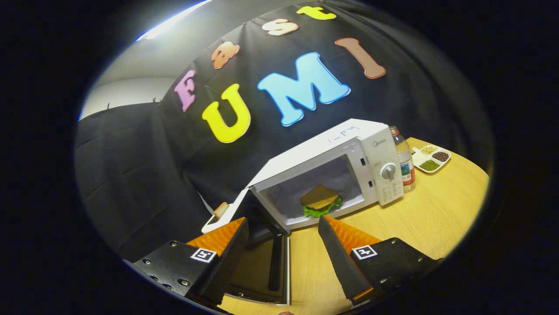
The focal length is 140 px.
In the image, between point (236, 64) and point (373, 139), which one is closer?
point (373, 139)

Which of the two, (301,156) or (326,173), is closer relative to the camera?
(301,156)

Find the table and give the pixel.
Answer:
(436,210)

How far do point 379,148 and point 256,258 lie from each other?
0.509 metres

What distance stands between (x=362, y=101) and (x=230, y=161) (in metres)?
0.767

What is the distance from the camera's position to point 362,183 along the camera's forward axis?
1.002ft

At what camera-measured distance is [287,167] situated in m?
0.351

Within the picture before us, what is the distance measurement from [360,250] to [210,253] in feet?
0.316

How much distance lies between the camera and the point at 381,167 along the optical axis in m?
0.266

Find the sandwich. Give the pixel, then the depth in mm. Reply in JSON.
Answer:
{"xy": [320, 200], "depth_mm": 411}

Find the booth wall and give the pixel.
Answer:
(130, 175)

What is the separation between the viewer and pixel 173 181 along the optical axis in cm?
76.5

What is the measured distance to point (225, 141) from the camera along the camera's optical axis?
2.479 ft

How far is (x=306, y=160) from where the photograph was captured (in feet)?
1.047

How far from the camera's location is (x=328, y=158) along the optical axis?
30.8 cm

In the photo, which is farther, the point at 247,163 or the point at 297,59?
the point at 247,163

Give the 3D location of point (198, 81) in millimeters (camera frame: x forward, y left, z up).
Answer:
(680, 567, 626)

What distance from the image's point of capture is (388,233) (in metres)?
0.226

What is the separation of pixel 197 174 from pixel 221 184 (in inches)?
8.57

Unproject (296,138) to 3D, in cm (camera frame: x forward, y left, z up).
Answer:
(65.5, -5.9, 12.9)

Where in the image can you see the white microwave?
(345, 161)
